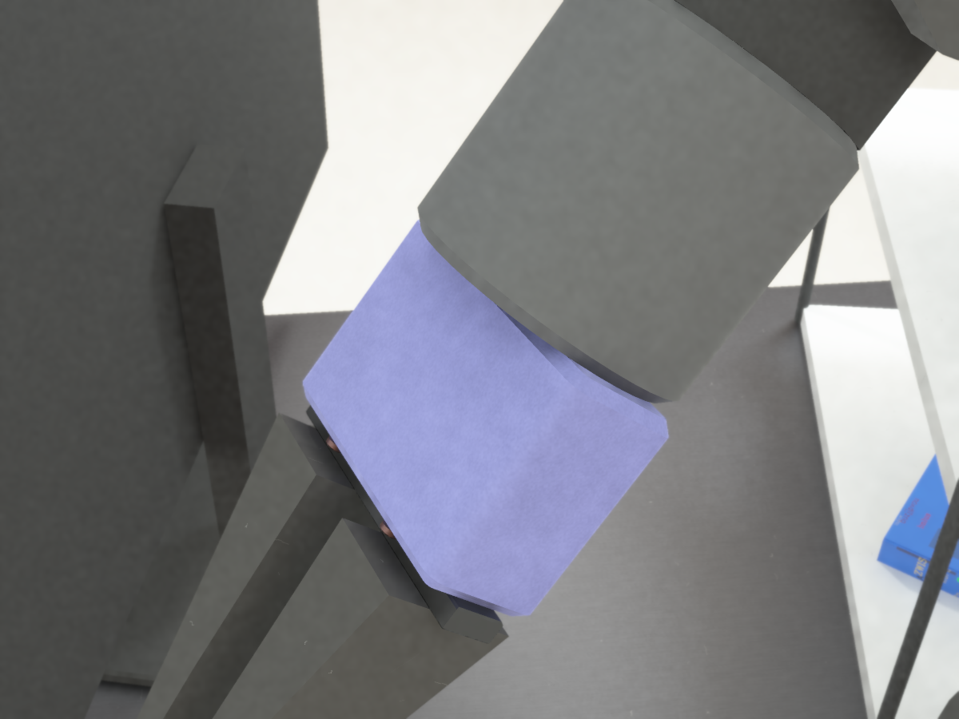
(1) Tell me: the monitor at (136, 313) or point (873, 356), which is nearer the camera?
Solution: the monitor at (136, 313)
(2) If you measured from the camera, would point (208, 252) or point (49, 101) be closer?
Solution: point (49, 101)
(3) need distance point (873, 356) to the monitor at (136, 313)
Answer in meters.
Solution: about 0.566 metres
(4) Please report the distance between the lens and point (921, 501). Answer in meters.
Solution: about 0.850 metres
(5) Tell me the distance from the camera to point (148, 643). Answer in meters.
Solution: about 0.791 metres
